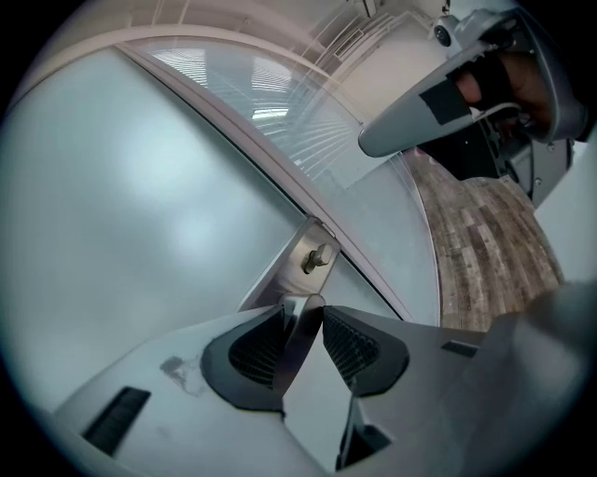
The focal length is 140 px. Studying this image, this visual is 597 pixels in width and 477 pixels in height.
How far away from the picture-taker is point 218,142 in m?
0.18

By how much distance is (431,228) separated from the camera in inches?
44.28

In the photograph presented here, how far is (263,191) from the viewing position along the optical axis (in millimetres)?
197

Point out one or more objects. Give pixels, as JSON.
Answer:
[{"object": "round stud", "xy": [320, 255]}]

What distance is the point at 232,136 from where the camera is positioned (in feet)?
0.58

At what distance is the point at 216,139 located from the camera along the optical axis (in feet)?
0.58

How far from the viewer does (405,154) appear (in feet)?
9.38
